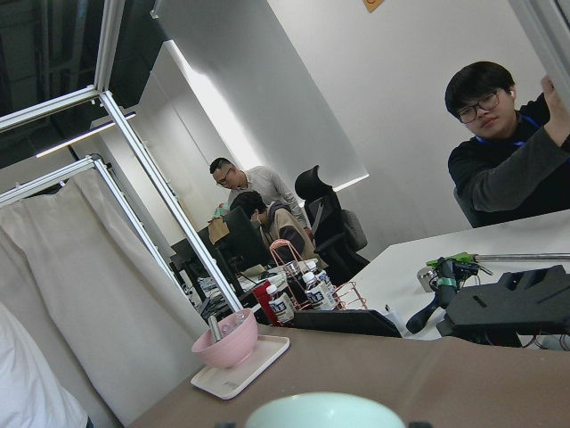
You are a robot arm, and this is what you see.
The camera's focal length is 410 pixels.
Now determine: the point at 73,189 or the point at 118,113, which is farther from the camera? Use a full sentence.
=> Depth comparison of the point at 73,189 and the point at 118,113: the farther is the point at 73,189.
